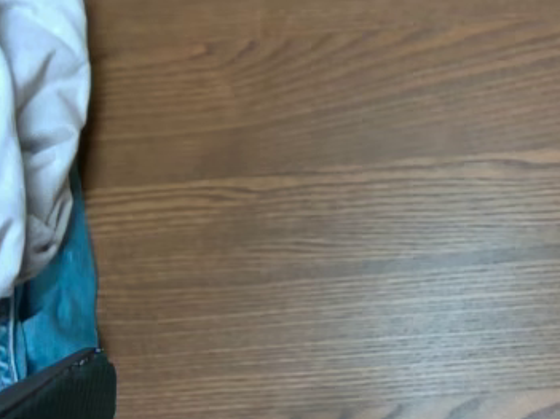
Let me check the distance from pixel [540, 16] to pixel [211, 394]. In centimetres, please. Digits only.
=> 37.8
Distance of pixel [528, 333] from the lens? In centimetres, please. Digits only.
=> 30.8
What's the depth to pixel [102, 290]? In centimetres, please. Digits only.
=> 36.4
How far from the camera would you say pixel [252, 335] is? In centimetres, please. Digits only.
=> 33.7
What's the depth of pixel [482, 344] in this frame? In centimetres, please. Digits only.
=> 31.0
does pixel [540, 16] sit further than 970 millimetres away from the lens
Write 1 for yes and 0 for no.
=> 0
